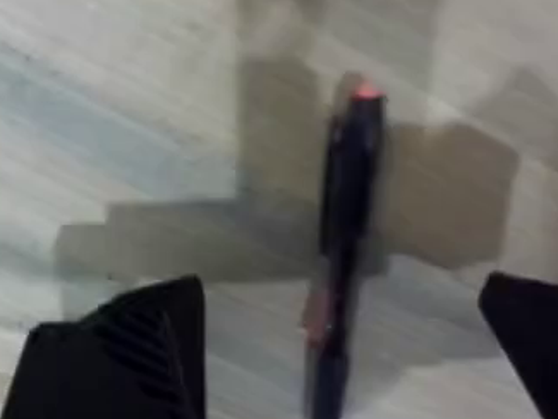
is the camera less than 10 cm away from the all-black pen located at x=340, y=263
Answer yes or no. no
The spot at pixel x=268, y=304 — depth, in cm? Close to 22.2 cm.
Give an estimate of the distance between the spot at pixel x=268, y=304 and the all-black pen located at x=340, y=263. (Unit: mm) Looks like 29 mm.
